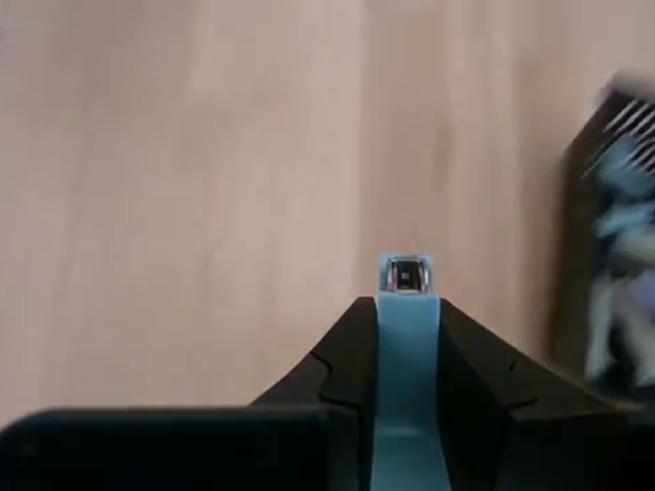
### How far is the surface at <56, 122> from where the picture was taken, in metres?
around 0.232 meters

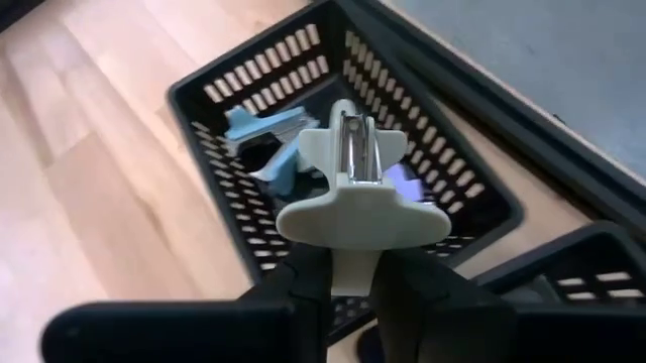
### How far is the surface at <138, 281> from where the picture was taken, in metres?
around 0.207 meters

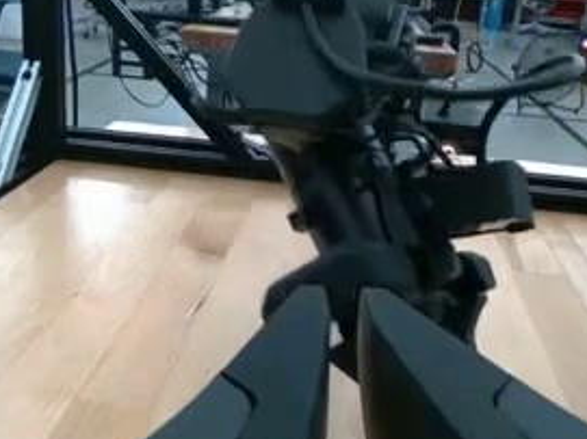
### How far is the surface at <146, 195> from where the picture was taken, in metres?
around 0.701 meters

